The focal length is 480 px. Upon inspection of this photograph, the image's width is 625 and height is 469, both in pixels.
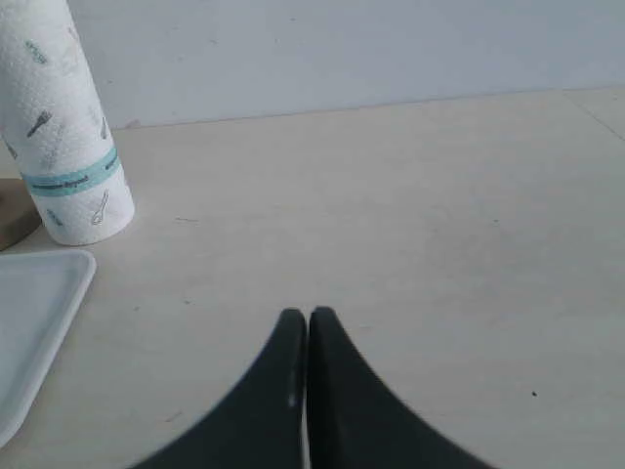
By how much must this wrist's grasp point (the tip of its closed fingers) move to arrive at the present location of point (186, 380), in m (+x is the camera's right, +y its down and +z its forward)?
(-0.083, 0.079, 0.204)

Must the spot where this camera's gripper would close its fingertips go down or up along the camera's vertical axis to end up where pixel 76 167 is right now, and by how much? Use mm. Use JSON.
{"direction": "up", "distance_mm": 72}

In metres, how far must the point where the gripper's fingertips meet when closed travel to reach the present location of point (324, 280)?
0.28

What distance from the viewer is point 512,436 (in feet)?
0.90

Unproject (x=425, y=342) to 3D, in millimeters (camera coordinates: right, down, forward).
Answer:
(79, 89, 335)

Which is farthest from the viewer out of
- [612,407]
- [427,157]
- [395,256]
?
[427,157]

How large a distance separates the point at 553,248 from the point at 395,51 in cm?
34.7

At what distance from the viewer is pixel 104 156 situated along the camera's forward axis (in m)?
0.43

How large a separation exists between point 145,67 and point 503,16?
465 millimetres

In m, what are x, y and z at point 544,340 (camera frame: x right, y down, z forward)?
(0.158, 0.086, 0.329)

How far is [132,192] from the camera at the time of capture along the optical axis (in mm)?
538

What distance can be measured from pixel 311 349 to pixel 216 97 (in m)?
0.61

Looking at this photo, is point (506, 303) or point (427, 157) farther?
point (427, 157)

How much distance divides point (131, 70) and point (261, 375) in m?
0.63

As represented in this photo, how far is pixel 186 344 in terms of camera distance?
0.35 m

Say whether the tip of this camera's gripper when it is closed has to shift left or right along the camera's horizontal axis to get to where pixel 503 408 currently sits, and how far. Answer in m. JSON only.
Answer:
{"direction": "right", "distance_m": 0.115}

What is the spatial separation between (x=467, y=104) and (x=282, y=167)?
11.37 inches

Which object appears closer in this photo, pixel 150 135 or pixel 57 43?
pixel 57 43

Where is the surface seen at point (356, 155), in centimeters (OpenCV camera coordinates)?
(5.4, -6.9, 57.0)

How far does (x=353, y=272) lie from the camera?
0.40 meters

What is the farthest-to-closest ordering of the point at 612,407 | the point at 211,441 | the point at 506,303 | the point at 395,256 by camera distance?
the point at 395,256
the point at 506,303
the point at 612,407
the point at 211,441

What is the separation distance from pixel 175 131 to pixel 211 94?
0.237ft

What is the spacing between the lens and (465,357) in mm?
322

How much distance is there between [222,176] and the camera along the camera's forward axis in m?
0.56

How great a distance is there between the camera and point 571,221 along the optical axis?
1.428ft

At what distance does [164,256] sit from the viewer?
43.7 cm
